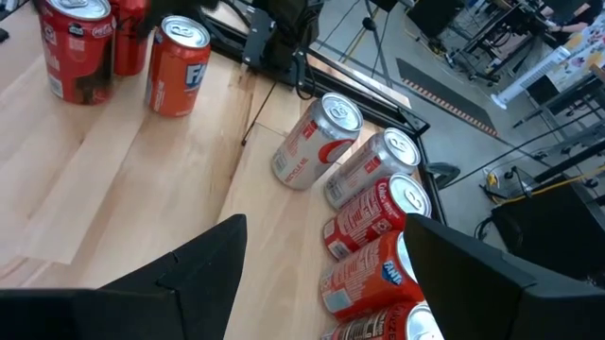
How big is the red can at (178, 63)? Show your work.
Physical span ~ 12.5 cm
Edges: (170, 115), (186, 18)
Span in pixels = sqrt((186 - 170)**2 + (115 - 18)**2) = 98 px
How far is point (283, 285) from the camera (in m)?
0.32
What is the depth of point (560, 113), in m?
3.65
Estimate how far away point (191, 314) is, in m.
0.07
